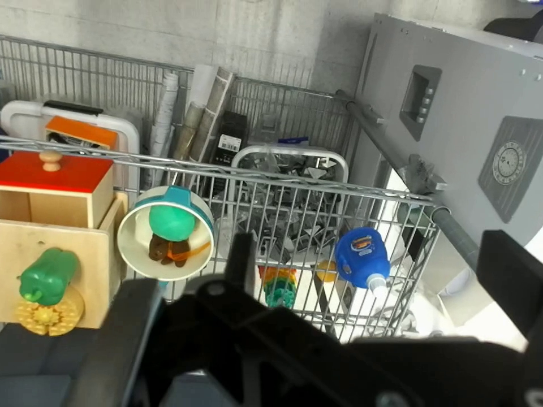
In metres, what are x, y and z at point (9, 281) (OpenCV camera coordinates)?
(-0.309, 0.092, 0.509)

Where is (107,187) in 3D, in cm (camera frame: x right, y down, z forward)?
(-20.7, -2.0, 53.8)

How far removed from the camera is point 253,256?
140mm

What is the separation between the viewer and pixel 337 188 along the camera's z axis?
604 millimetres

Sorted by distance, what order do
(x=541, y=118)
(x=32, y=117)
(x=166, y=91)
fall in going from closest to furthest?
(x=541, y=118)
(x=32, y=117)
(x=166, y=91)

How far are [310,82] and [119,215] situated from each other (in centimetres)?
82.5

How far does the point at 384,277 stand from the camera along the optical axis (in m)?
0.535

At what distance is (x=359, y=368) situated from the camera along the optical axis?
3.01 inches

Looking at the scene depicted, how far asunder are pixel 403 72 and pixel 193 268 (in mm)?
608

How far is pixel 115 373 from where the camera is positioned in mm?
87

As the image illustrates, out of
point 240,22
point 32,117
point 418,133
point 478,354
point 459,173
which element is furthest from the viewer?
point 240,22

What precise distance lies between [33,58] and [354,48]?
84.8cm

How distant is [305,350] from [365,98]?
1084 millimetres

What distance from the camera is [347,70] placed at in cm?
121.3

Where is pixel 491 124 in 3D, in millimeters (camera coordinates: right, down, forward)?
(297, -108, 546)

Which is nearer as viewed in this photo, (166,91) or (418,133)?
(418,133)

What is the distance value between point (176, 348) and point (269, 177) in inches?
19.50

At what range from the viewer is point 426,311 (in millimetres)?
890

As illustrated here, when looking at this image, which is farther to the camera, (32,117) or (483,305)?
(32,117)

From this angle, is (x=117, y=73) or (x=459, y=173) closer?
(x=459, y=173)

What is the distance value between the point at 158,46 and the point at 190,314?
1180 millimetres

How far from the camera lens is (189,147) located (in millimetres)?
1121

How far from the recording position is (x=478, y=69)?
1.938ft
